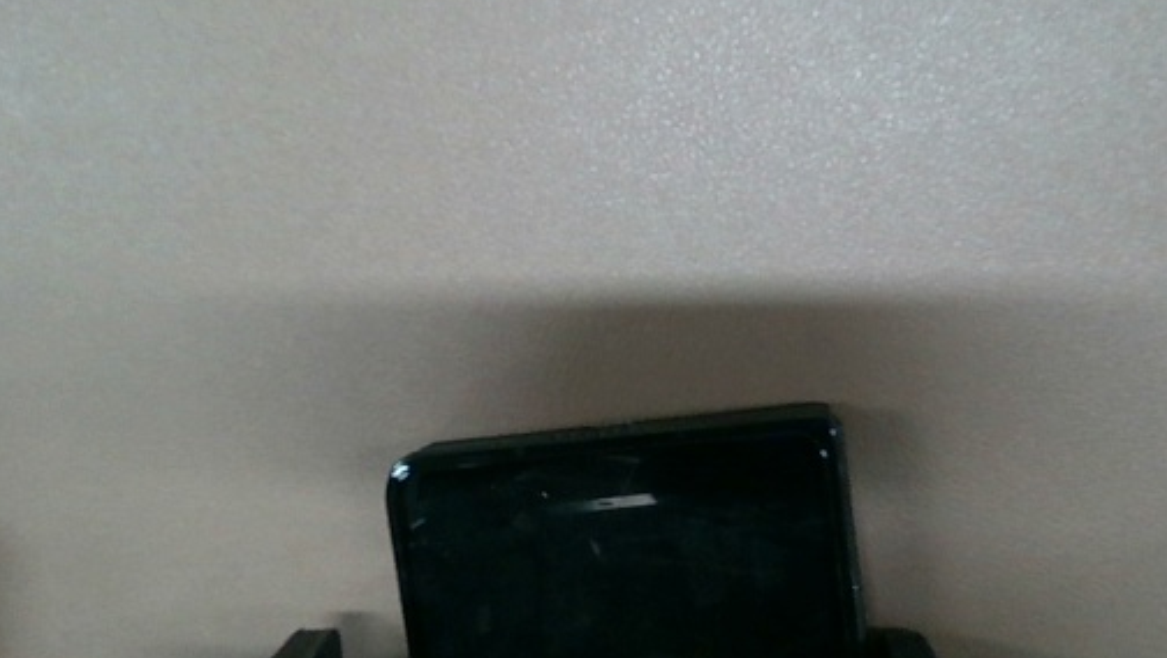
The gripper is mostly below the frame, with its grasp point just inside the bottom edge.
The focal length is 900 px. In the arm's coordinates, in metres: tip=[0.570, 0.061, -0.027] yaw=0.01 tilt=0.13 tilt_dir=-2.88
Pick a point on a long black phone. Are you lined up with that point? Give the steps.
Long black phone: at (624, 629)
Spot straight below the gripper: (608, 653)
Error right in the image ≈ 0.009 m
Error up in the image ≈ 0.020 m
Image right, in the arm's axes = (cos(yaw), sin(yaw)) = (cos(0.01), sin(0.01)) = (1.000, 0.010)
Image up, in the arm's axes = (-sin(yaw), cos(yaw)) = (-0.010, 1.000)
Move = error right × image right + error up × image up = 0.009 × (1.000, 0.010) + 0.020 × (-0.010, 1.000) = (0.009, 0.020) m
Target = tip + move = (0.570, 0.061) + (0.009, 0.020) = (0.579, 0.081) m
Length of the move = √(0.009² + 0.020²) = 0.022 m
Lined up (within 0.02 m)? 0.022 ≥ 0.02, so no
